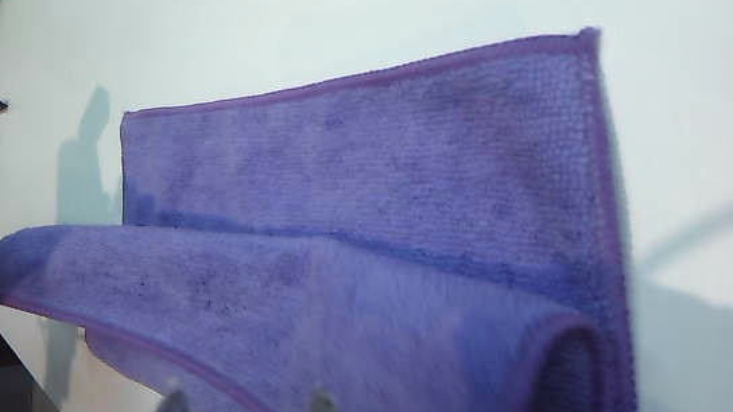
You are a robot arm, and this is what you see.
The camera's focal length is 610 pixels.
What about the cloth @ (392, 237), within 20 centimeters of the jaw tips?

yes

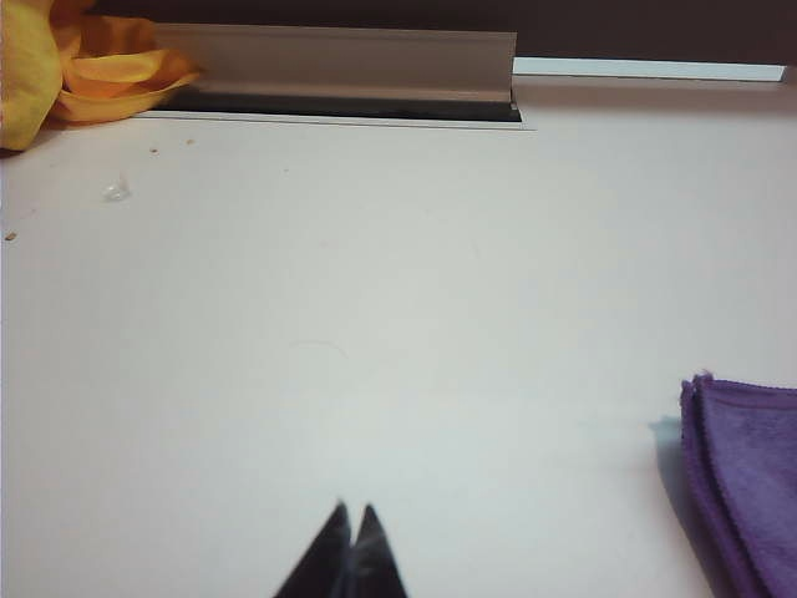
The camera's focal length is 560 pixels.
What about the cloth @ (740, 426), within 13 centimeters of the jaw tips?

no

